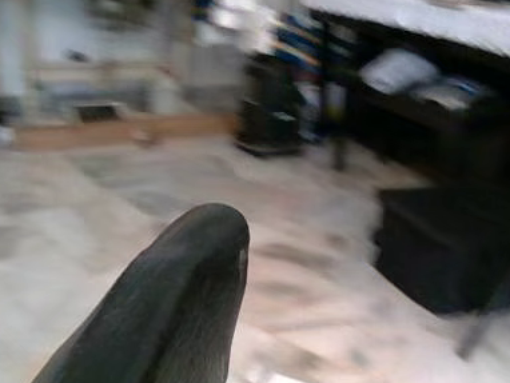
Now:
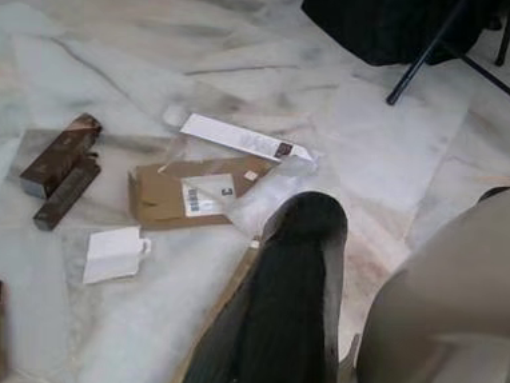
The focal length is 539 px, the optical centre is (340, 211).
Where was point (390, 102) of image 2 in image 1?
[463, 356]
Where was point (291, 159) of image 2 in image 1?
out of view
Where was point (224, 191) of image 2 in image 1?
out of view
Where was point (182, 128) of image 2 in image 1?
out of view
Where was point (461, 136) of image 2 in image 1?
out of view
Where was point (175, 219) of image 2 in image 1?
out of view
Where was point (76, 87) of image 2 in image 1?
hidden
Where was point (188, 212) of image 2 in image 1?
out of view
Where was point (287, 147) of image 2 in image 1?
out of view
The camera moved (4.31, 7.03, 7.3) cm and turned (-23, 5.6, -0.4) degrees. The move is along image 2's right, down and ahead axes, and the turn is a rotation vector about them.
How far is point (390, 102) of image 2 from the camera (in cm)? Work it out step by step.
Same point in image 1: (463, 356)
Lens distortion: small
With the camera's turn undone = (463, 356) rotated by (23, -5.6, 0.4) degrees = (405, 136)
Shift in y = 136 - 102 = 34 px
Pixels from centre = 136 - 211 = -75 px
Depth = (focal length * move down - pixels from centre * move ahead) / shift = (539 * 7.03 - (-75) * 7.3) / 34 = (3789.17 - (-547.5)) / 34 = 4336.67 / 34 = 127.5 cm
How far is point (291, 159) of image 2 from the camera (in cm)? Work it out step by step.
Same point in image 1: out of view, so can't triangulate
Depth by eye ≈ 102.3 cm
